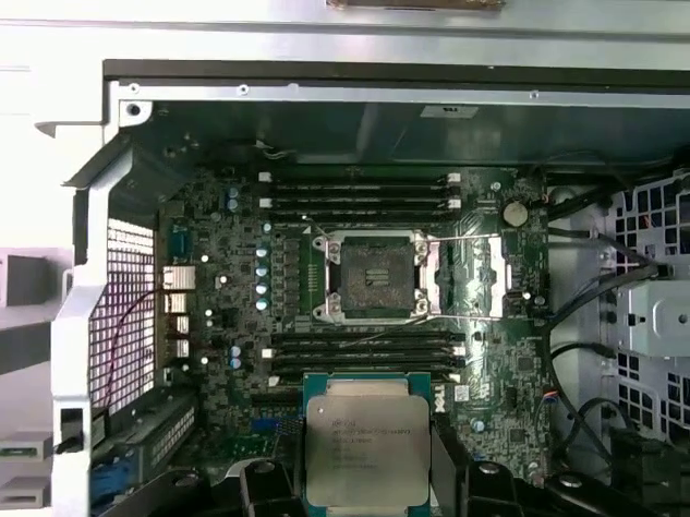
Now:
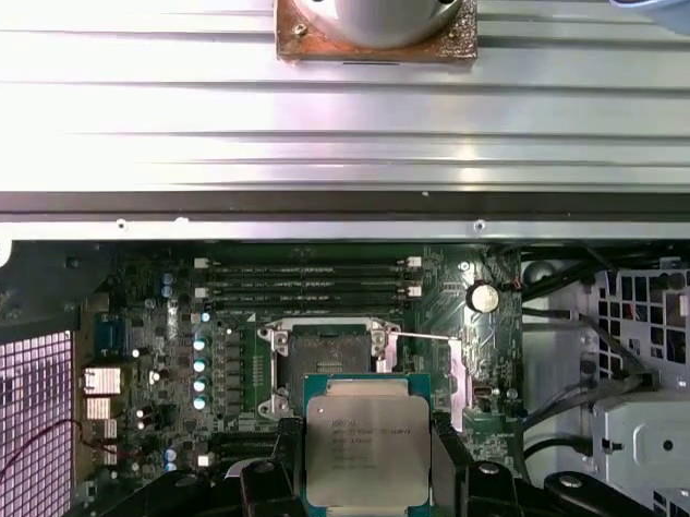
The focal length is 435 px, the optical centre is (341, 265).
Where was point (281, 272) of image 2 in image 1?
[334, 189]
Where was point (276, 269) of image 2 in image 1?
[329, 187]
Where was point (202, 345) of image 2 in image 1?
[264, 252]
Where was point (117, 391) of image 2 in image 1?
[192, 286]
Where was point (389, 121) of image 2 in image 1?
[426, 61]
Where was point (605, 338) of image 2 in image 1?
[622, 250]
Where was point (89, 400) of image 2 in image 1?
[167, 295]
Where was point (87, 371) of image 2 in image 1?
[165, 269]
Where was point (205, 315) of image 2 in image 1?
[267, 226]
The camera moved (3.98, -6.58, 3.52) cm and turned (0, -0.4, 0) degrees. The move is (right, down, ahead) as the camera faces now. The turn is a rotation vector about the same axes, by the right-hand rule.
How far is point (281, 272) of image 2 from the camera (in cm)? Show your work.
Same point in image 1: (334, 189)
Lens distortion: small
Corrected for the turn = (334, 189) rotated by (0, 0.4, 0) degrees = (337, 189)
Parallax in y = 189 - 272 = -83 px
Pixels from centre = 189 - 265 = -76 px
Depth = (focal length · move down - pixels from centre · move ahead) / parallax = (435 · (-6.58) - (-76) · 3.52) / (-83) = (-2862.3 - (-267.52)) / (-83) = -2594.78 / (-83) = 31.3 cm
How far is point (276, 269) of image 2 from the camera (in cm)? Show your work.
Same point in image 1: (329, 187)
Lens distortion: small
Corrected for the turn = (329, 187) rotated by (0, 0.4, 0) degrees = (332, 187)
Parallax in y = 187 - 269 = -82 px
Pixels from centre = 187 - 265 = -78 px
Depth = (focal length · move down - pixels from centre · move ahead) / parallax = (435 · (-6.58) - (-78) · 3.52) / (-82) = (-2862.3 - (-274.56)) / (-82) = -2587.74 / (-82) = 31.6 cm
